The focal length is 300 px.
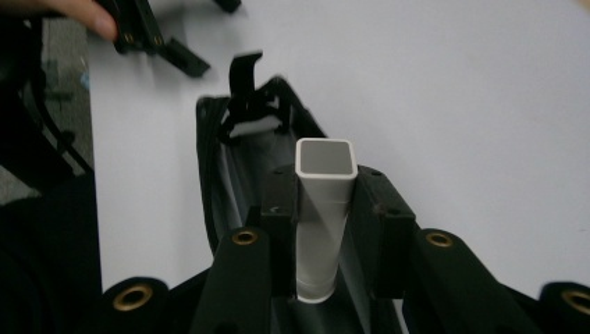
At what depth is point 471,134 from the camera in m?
0.26

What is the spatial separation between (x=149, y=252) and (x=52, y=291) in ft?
0.46

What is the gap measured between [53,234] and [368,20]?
39.6 centimetres

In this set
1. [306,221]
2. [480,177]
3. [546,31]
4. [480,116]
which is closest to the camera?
[306,221]

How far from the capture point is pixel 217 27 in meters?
0.32

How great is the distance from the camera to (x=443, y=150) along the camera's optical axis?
24.8 centimetres

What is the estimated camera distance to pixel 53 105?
45.77 inches

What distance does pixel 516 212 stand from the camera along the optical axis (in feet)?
0.73

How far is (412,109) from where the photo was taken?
0.880ft

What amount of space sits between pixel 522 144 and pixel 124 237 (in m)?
0.33

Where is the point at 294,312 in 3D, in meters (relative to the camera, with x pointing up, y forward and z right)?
(-0.093, 0.193, 0.000)

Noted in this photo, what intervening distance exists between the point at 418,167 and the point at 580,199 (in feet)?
0.40

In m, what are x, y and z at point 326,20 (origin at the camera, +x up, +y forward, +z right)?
(0.157, 0.323, 0.034)

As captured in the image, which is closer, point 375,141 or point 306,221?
point 306,221

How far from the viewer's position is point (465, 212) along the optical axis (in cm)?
22.5

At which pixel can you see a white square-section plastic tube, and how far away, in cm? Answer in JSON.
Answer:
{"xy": [324, 209], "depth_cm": 10.1}

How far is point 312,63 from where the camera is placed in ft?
0.97

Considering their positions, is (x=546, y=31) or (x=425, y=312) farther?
(x=546, y=31)
